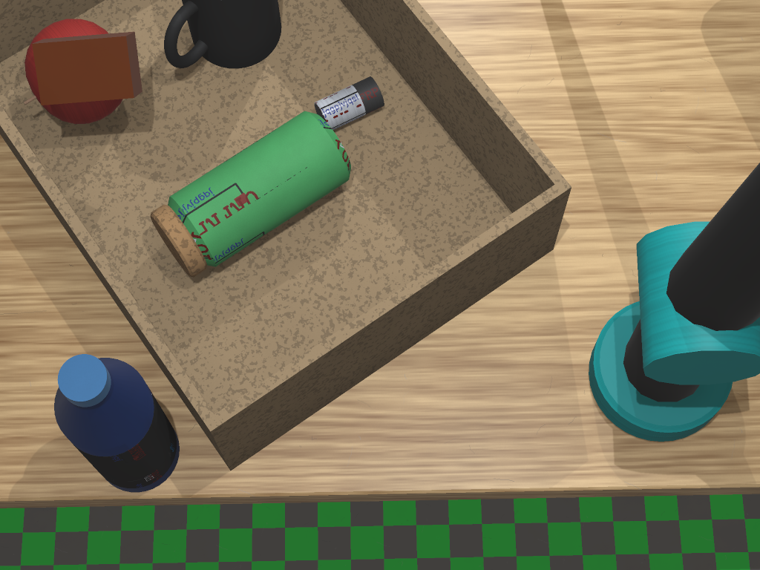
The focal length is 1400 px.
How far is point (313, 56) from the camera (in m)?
1.144
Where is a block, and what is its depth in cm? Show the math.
Pixel: (87, 68)
Edges: (36, 72), (138, 64)
Span in pixels = sqrt((138 - 36)^2 + (72 - 64)^2) = 102 px
Physical span ≈ 7.3 cm
Distance = focal length * physical span / span in pixels = 1400 * 7.3 / 102 = 100.2 cm
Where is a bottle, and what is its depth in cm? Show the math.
Pixel: (116, 422)
Edges: (80, 452), (150, 390)
Span in pixels = sqrt((150 - 80)^2 + (452 - 390)^2) = 94 px
Physical span ≈ 6.0 cm
Distance = focal length * physical span / span in pixels = 1400 * 6.0 / 94 = 89.4 cm
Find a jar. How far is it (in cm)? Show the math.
Pixel: (252, 193)
Edges: (168, 247), (337, 137)
Span in pixels = sqrt((337 - 168)^2 + (247 - 137)^2) = 202 px
Physical span ≈ 15.1 cm
Distance = focal length * physical span / span in pixels = 1400 * 15.1 / 202 = 104.7 cm
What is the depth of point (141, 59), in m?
1.145
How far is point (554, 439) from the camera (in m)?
1.037
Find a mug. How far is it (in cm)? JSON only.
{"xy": [225, 32], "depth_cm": 108.6}
